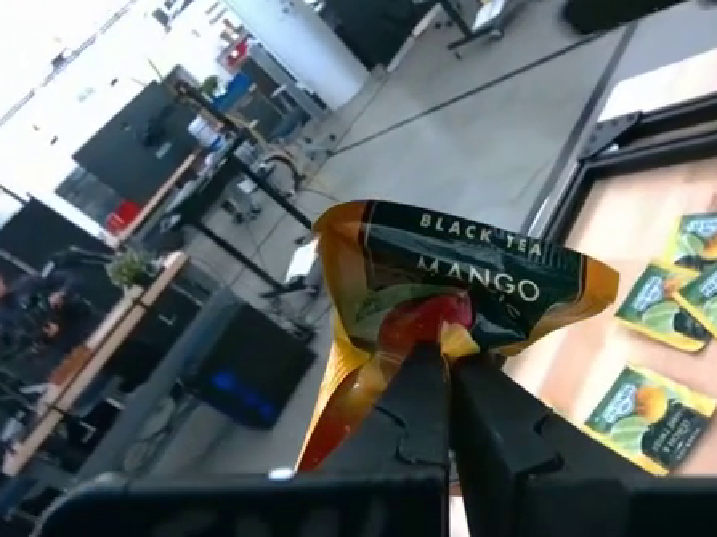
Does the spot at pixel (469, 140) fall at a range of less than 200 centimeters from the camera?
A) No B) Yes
A) No
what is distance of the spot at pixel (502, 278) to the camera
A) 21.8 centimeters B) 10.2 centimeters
B) 10.2 centimeters
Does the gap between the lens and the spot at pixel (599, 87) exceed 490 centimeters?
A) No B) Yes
A) No
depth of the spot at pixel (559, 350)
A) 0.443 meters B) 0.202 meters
A) 0.443 meters
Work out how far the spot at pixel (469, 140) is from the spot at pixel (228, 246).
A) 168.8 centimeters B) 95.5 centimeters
A) 168.8 centimeters
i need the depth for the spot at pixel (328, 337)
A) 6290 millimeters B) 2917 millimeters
B) 2917 millimeters
